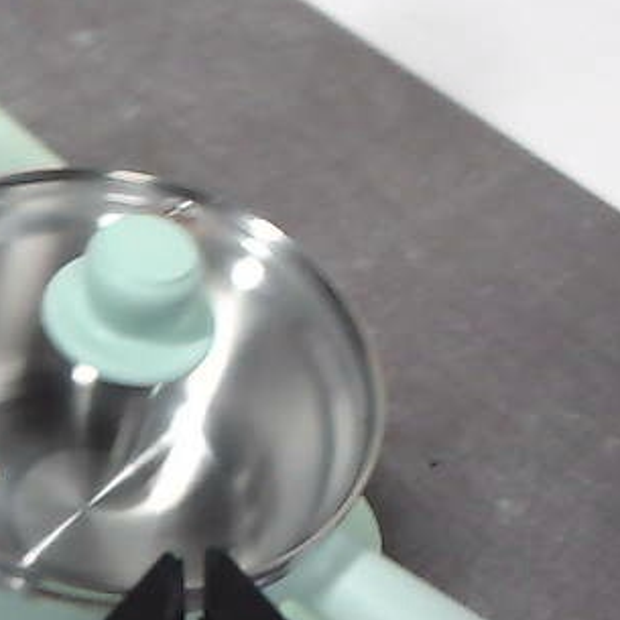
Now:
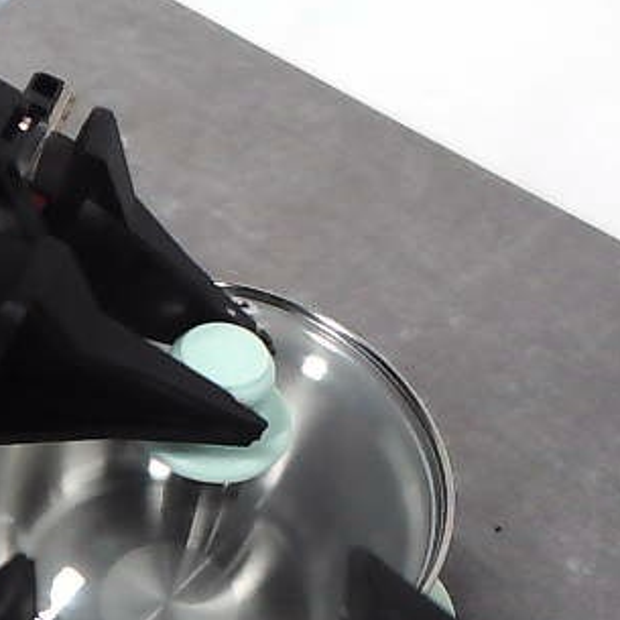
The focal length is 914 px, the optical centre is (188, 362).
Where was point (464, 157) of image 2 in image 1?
[440, 90]
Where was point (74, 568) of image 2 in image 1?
out of view
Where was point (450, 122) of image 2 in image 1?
[429, 53]
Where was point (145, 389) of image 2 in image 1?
moved
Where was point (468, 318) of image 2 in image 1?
[427, 253]
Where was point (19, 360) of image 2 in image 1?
moved
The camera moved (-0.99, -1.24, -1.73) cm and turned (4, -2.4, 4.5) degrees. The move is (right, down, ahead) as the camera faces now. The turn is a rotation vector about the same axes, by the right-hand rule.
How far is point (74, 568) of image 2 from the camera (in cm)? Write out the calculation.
Same point in image 1: out of view, so can't triangulate
Depth ~ 33.0 cm
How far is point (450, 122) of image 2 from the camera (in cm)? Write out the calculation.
Same point in image 1: (429, 53)
Lens distortion: small
With the camera's turn undone = (429, 53) rotated by (-4, 2.4, -4.5) degrees = (442, 100)
Parallax in y = 100 - 122 = -22 px
Pixels from centre = 100 - 362 = -262 px
Depth = (focal length * move down - pixels from centre * move ahead) / parallax = (914 * (-1.24) - (-262) * (-1.73)) / (-22) = (-1133.36 - 453.26) / (-22) = -1586.62 / (-22) = 72.1 cm
